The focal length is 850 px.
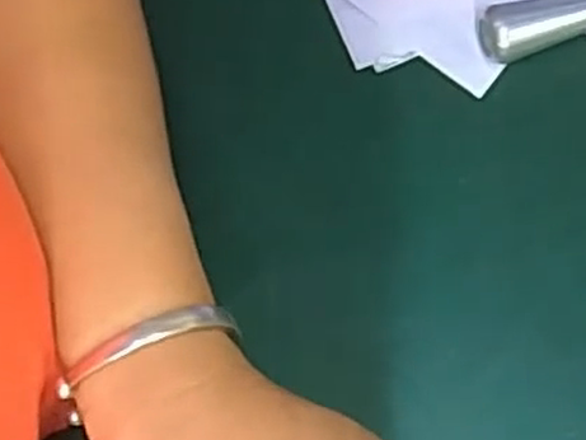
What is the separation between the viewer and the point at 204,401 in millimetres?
210

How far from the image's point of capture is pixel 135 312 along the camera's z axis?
225 millimetres

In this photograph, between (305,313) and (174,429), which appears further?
(305,313)

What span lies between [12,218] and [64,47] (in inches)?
2.43

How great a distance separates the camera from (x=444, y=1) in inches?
13.78

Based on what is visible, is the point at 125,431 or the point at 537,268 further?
the point at 537,268

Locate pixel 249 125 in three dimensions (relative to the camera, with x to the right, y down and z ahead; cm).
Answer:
(-1.7, -3.8, 35.5)

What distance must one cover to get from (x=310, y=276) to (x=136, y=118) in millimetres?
104

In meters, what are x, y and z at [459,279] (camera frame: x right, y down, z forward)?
(0.063, 0.022, 0.318)

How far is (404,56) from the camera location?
348mm

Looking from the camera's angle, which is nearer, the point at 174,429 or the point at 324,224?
the point at 174,429

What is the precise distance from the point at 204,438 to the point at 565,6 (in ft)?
0.749

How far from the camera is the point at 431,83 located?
0.346 m

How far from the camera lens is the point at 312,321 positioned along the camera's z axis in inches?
12.72

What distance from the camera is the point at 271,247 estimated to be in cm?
33.6

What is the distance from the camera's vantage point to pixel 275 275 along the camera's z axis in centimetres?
33.2

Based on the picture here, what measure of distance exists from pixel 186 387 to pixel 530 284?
6.11 inches

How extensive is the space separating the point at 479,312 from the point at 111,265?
14.7cm

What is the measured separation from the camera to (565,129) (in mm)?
331

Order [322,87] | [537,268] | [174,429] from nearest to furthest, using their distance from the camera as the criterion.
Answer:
[174,429] < [537,268] < [322,87]

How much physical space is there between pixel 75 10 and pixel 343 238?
0.418 ft

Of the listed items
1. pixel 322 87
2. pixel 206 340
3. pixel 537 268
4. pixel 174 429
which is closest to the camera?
pixel 174 429

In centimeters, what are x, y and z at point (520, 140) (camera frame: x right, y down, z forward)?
(9.0, -3.1, 33.2)
